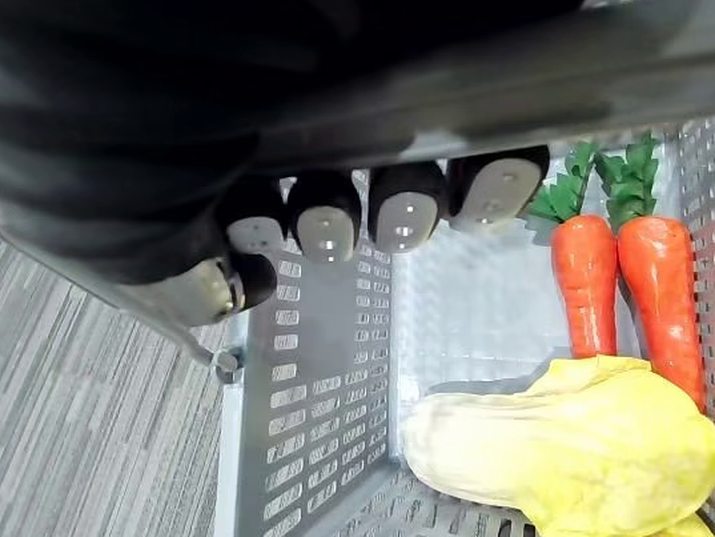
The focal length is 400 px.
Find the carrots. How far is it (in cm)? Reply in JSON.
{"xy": [586, 277], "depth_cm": 28.5}
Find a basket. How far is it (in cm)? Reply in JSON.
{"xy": [318, 369], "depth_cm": 24.4}
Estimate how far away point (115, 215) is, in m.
0.06
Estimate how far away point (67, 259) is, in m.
0.07
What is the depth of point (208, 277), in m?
0.09
